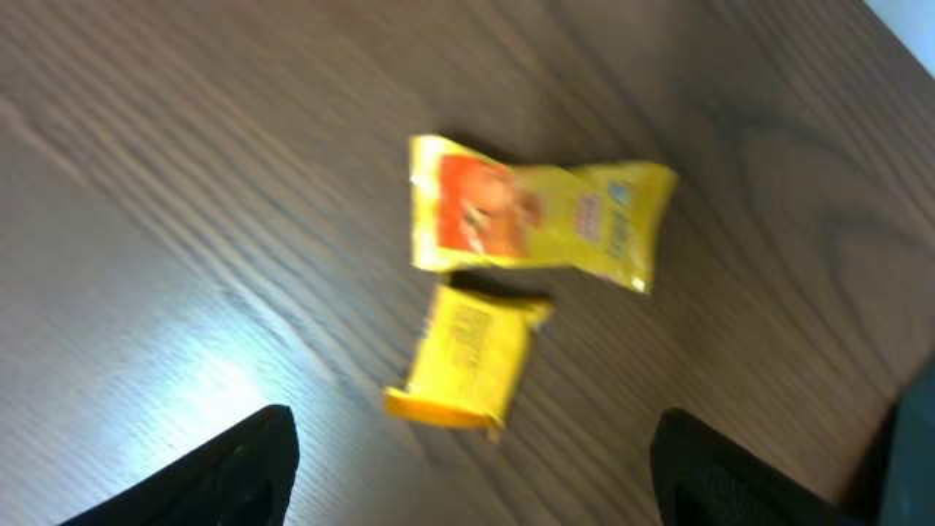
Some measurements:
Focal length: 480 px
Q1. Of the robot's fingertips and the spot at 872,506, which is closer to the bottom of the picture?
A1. the spot at 872,506

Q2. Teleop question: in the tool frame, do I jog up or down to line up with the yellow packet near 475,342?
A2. down

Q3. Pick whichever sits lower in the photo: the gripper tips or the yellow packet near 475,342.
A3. the gripper tips

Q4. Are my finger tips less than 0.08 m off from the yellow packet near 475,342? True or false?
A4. false

